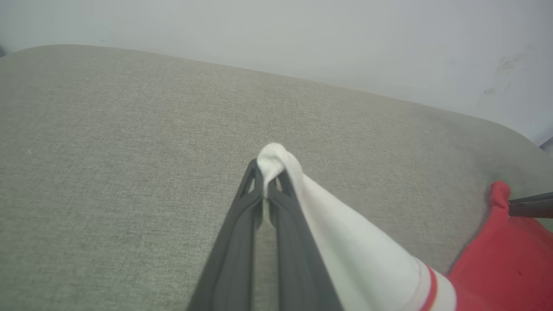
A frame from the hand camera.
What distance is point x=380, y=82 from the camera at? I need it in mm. 613 millimetres.
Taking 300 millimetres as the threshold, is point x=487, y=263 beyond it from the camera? No.
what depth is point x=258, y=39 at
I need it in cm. 51.6 centimetres.
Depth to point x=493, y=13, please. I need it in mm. 493 millimetres.
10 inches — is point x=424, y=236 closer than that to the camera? Yes.
